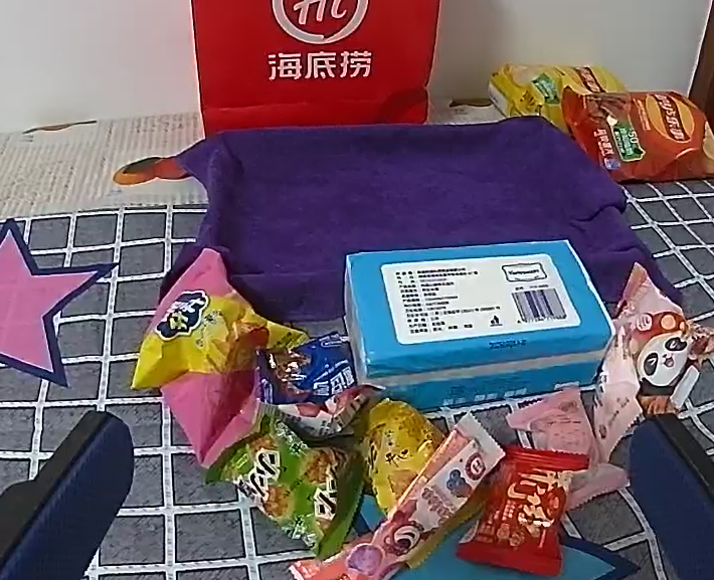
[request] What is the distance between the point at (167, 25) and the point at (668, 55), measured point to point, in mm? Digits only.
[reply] 667
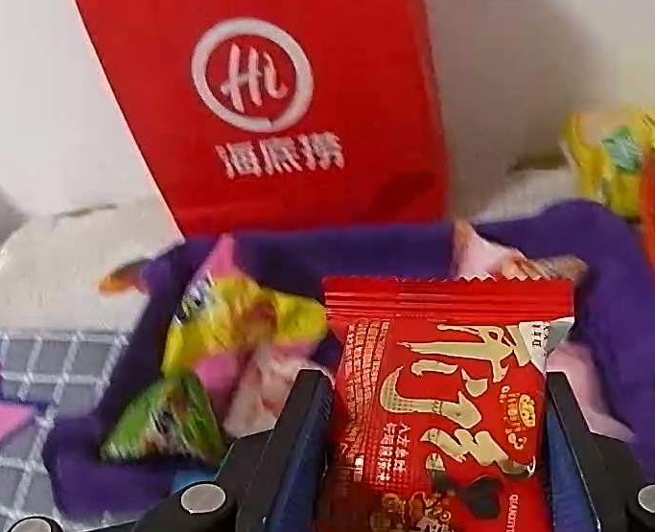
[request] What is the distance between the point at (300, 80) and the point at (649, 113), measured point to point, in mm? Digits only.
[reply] 271
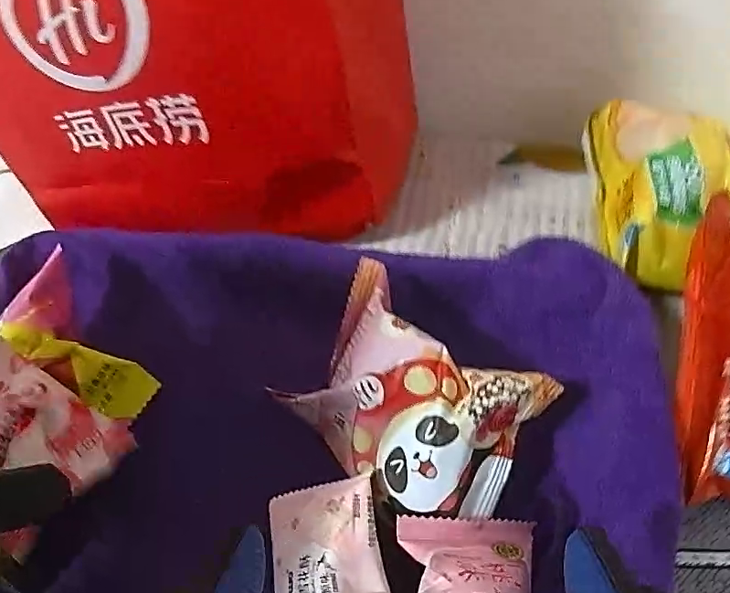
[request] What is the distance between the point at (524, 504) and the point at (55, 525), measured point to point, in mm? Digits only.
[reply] 205
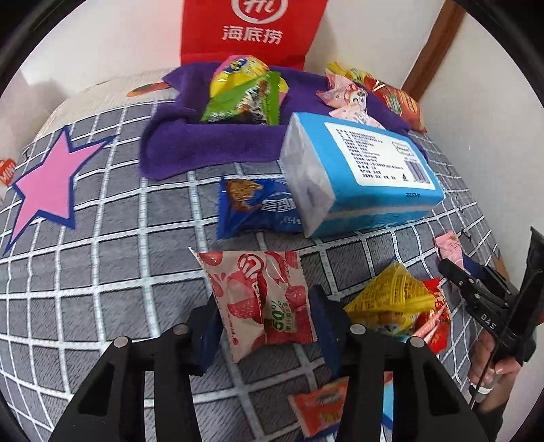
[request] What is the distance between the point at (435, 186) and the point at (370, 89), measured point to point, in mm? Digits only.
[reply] 308
